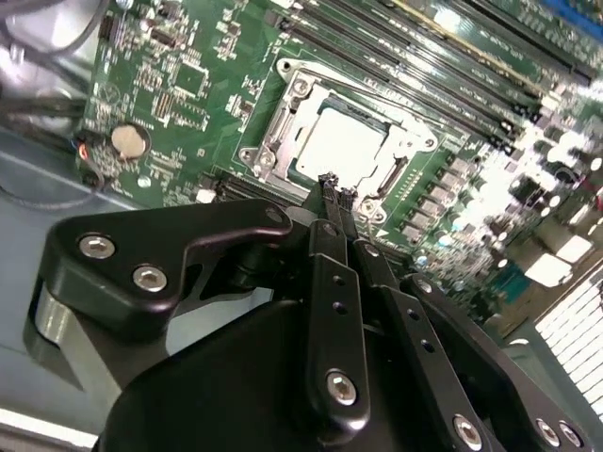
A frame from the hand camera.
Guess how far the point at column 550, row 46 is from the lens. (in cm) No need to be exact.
Maybe 19 cm.

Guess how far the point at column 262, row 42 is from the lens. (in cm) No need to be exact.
Maybe 20 cm.

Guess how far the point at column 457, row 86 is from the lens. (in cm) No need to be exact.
Maybe 20 cm.

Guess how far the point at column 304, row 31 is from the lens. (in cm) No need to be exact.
Maybe 19 cm.

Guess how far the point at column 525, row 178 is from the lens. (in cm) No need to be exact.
Maybe 23 cm.

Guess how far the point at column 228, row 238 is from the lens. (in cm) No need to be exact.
Maybe 10 cm.

